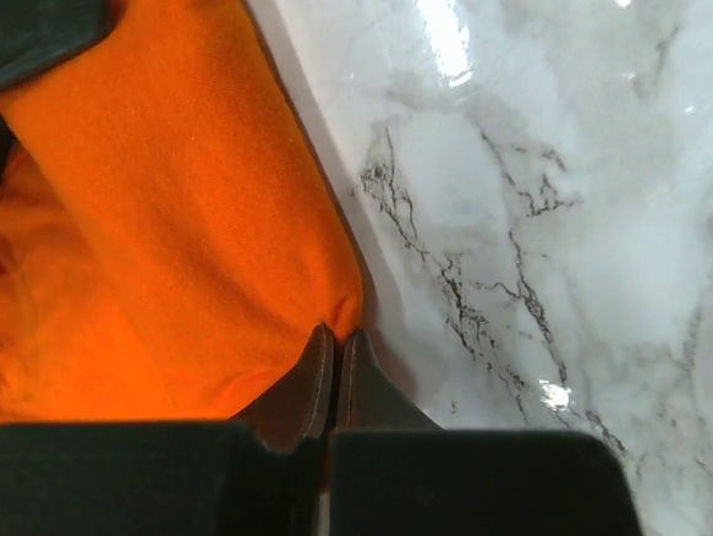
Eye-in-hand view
Input: Let me know the depth of pixel (218, 6). Report lengths in centimeters. Number only.
Output: 14.0
Input: For this image, determine the depth of pixel (196, 272). Report lengths in centimeters. Number only.
Output: 15.5
Input: In this picture, how far from the camera is pixel (708, 15), in centimeters? Number only.
Output: 10.3
Input: Am I right that pixel (711, 52) is closer to the camera than pixel (283, 86), or not? Return a boolean.
Output: True
Input: I want to know how far pixel (190, 245) is from the camera. Report lengths in centimeters. Number only.
Output: 15.4
Input: How far into the scene is pixel (616, 498), counting from the camera, in centimeters? Number only.
Output: 2.9
